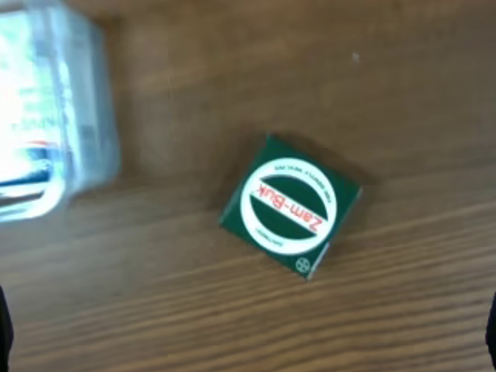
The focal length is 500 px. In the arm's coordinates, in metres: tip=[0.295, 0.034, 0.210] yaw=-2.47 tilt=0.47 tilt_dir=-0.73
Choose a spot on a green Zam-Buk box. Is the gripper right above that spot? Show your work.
Green Zam-Buk box: at (291, 201)
Where the gripper would land: (293, 199)
Offset right in the picture ≈ -0.001 m
Offset up in the picture ≈ -0.001 m
Picture right, in the arm's axes = (cos(yaw), sin(yaw)) = (cos(-2.47), sin(-2.47)) = (-0.783, -0.622)
Picture up, in the arm's axes = (-sin(yaw), cos(yaw)) = (0.622, -0.783)
Move = offset right × picture right + offset up × picture up = -0.001 × (-0.783, -0.622) + (-0.001) × (0.622, -0.783) = (0.000, 0.001) m
New position = tip + move = (0.295, 0.034) + (0.000, 0.001) = (0.295, 0.035) m
Length of the move = √(0.000² + 0.001²) = 0.001 m
Lined up (within 0.02 m)? 0.001 < 0.02, so yes
